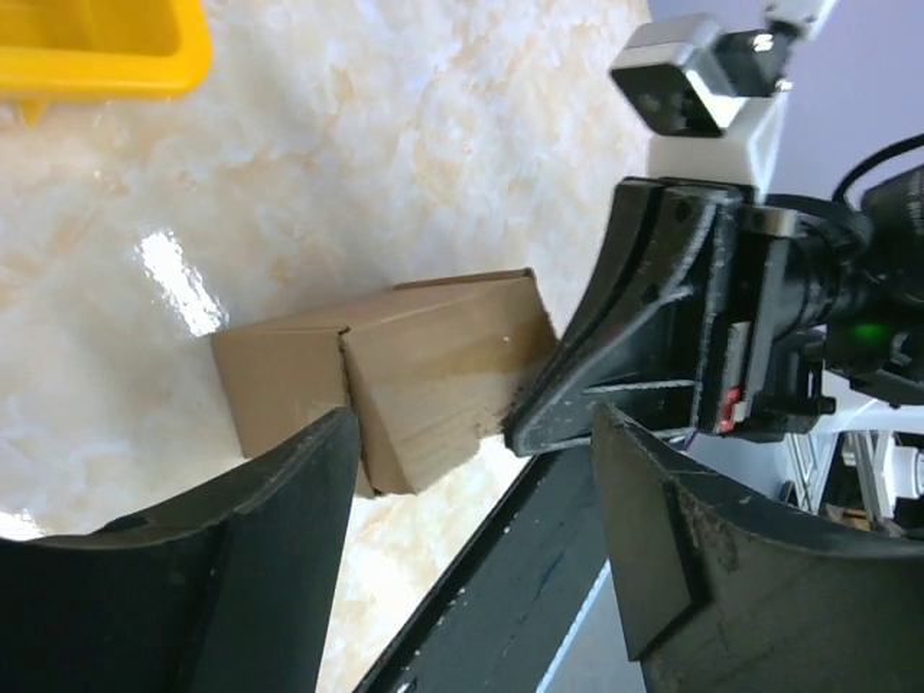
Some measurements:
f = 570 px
> how far is the box near <428, 360> in front of gripper along the direction its pointing
No need to be exact. Write numbers in words.
Five centimetres
> The box near <428, 360> left of the gripper? Answer yes or no.
Yes
